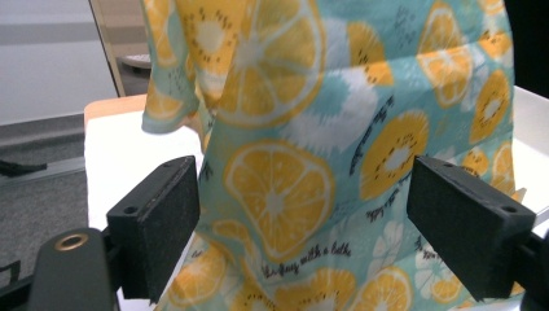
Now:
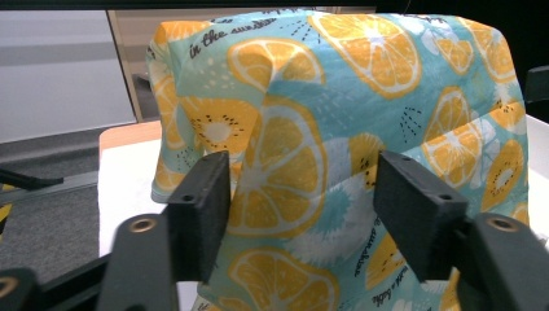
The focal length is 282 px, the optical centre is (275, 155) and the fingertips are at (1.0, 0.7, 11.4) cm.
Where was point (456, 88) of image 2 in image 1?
[447, 5]
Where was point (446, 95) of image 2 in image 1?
[437, 8]
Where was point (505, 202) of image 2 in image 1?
[492, 138]
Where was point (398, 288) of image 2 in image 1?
[390, 208]
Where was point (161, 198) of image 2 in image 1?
[153, 129]
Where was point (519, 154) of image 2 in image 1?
[506, 87]
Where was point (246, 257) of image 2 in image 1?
[242, 155]
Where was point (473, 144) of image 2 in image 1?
[464, 65]
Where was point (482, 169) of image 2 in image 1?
[472, 92]
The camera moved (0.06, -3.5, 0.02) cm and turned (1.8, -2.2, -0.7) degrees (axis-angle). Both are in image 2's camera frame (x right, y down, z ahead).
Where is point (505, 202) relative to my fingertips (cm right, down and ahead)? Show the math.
Match in image 1: (492, 138)
Lens distortion: small
With the camera's turn undone = (492, 138) rotated by (-1.8, 2.2, 0.7) degrees = (510, 149)
Shift in y = 149 − 202 = -53 px
Pixels from centre = 149 − 155 = -6 px
Depth = (focal length × move down − pixels from centre × move ahead) ÷ shift = (282 × (-3.5) − (-6) × 0.02) ÷ (-53) = (-987 − (-0.12)) ÷ (-53) = -986.88 ÷ (-53) = 18.6 cm
Right of the camera ≈ 15.4 cm
Down from the camera ≈ 3.1 cm
From the fingertips = (right, down, depth) − fingertips = (15.4, 3.1, 18.6) − (1.0, 0.7, 11.4) = (14.4, 2.4, 7.2) cm
Between the fingers? no
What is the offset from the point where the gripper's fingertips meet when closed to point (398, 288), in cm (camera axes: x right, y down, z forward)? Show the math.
Match in image 1: (390, 208)
Lens distortion: small
With the camera's turn undone = (390, 208) rotated by (-1.8, 2.2, 0.7) degrees = (403, 220)
Shift in y = 220 − 288 = -68 px
Pixels from centre = 220 − 155 = 65 px
Depth = (focal length × move down − pixels from centre × move ahead) ÷ shift = (282 × (-3.5) − 65 × 0.02) ÷ (-68) = (-987 − 1.3) ÷ (-68) = -988.3 ÷ (-68) = 14.5 cm
Right of the camera = (x − centre x) × depth ÷ focal length = (398 − 275) × 14.5 ÷ 282 = 6.3 cm
Down from the camera = (y − centre y) × depth ÷ focal length = (288 − 155) × 14.5 ÷ 282 = 6.8 cm
From the fingertips = (right, down, depth) − fingertips = (6.3, 6.8, 14.5) − (1.0, 0.7, 11.4) = (5.3, 6.1, 3.1) cm
Between the fingers? no
